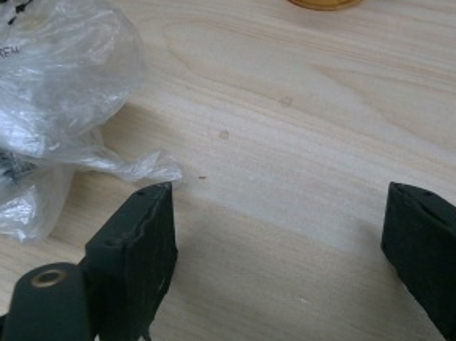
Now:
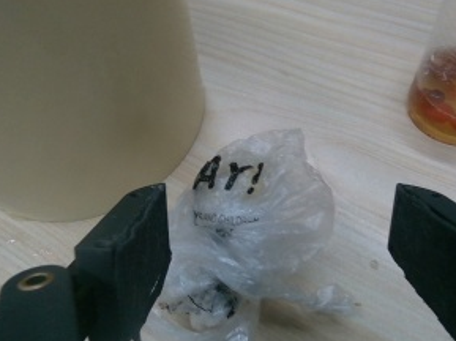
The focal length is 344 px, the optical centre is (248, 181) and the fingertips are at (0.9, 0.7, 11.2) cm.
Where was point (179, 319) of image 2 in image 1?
out of view
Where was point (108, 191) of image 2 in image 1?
out of view
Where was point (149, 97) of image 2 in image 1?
out of view
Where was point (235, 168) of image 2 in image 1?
out of view
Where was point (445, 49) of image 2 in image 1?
out of view
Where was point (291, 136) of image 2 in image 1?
out of view
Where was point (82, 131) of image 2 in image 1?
out of view
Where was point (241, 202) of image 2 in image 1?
out of view
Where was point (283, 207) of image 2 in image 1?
[56, 37]
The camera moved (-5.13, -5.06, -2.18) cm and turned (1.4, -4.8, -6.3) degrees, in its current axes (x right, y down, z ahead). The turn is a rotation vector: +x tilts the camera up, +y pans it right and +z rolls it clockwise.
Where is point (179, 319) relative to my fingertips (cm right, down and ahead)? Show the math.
Match in image 1: out of view, so can't triangulate
Depth by eye ≈ 12.2 cm
Right of the camera = (x - centre x) * depth / focal length = (179 - 248) * 12.2 / 344 = -2.4 cm
Down from the camera = (y - centre y) * depth / focal length = (319 - 181) * 12.2 / 344 = 4.9 cm
From the fingertips = (right, down, depth) - fingertips = (-2.4, 4.9, 12.2) - (0.9, 0.7, 11.2) = (-3.3, 4.2, 1.0) cm
Would the fingertips close on that exact spot? no
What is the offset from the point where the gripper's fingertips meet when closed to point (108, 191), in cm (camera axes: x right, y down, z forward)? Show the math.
Match in image 1: out of view, so can't triangulate
Depth by eye ≈ 15.4 cm
Right of the camera = (x - centre x) * depth / focal length = (108 - 248) * 15.4 / 344 = -6.3 cm
Down from the camera = (y - centre y) * depth / focal length = (191 - 181) * 15.4 / 344 = 0.4 cm
From the fingertips = (right, down, depth) - fingertips = (-6.3, 0.4, 15.4) - (0.9, 0.7, 11.2) = (-7.2, -0.3, 4.2) cm
Would the fingertips close on that exact spot? no
